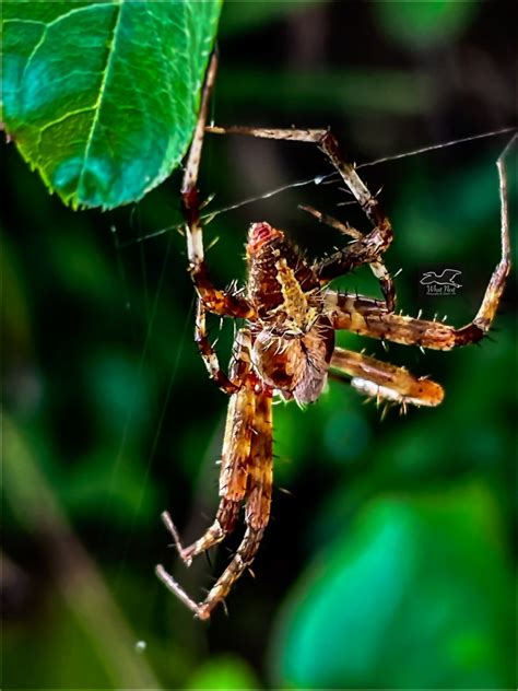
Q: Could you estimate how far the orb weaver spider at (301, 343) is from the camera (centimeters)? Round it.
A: about 8 cm
